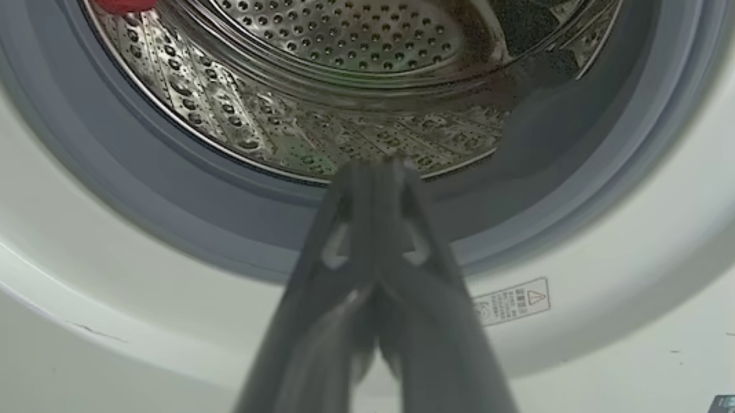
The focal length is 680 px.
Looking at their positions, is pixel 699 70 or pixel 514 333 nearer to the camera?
pixel 699 70

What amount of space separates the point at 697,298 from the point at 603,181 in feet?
0.288

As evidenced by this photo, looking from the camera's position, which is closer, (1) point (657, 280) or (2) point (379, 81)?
(1) point (657, 280)

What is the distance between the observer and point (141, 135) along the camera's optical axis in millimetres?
393

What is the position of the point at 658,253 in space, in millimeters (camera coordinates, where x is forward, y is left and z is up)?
(369, -158, -26)

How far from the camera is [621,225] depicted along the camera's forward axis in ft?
1.190

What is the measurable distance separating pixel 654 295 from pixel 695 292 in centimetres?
2.2

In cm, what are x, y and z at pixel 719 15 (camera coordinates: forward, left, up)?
(28.4, -15.3, 8.3)

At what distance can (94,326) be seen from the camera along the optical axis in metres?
0.419

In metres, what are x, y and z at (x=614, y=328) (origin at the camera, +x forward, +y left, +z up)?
(0.393, -0.141, -0.069)

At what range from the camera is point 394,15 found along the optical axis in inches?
27.65

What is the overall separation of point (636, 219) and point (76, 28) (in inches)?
12.71

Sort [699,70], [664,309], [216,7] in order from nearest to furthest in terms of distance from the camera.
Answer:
[699,70] → [664,309] → [216,7]

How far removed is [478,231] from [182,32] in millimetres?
433

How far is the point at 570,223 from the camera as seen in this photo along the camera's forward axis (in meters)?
0.361

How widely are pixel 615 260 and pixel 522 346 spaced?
8.1 centimetres

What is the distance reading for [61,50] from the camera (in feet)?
1.139

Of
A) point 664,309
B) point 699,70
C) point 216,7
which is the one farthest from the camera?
point 216,7

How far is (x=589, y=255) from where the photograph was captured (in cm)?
37.7

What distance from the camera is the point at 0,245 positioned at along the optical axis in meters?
0.398

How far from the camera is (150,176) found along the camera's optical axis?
0.380 meters

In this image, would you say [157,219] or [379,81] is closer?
[157,219]
